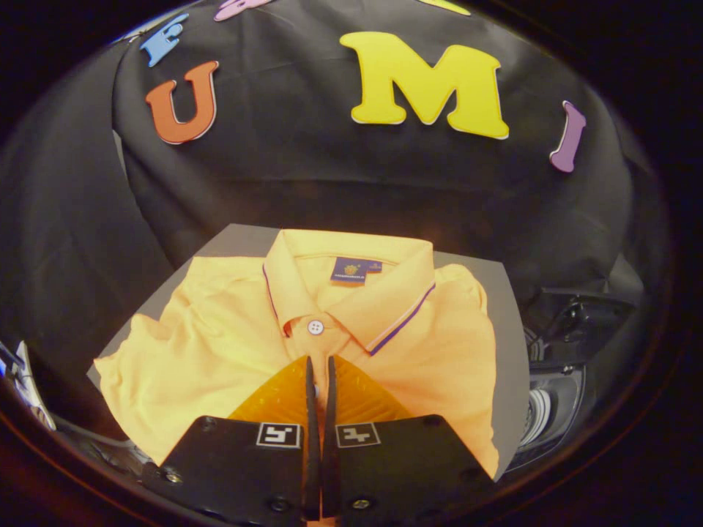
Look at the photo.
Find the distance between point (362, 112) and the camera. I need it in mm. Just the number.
404
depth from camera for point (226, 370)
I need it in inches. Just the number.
5
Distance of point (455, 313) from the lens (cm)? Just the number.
17
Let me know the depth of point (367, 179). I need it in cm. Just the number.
53
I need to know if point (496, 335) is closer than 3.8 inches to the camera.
no
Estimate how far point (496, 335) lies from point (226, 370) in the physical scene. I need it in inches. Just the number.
9
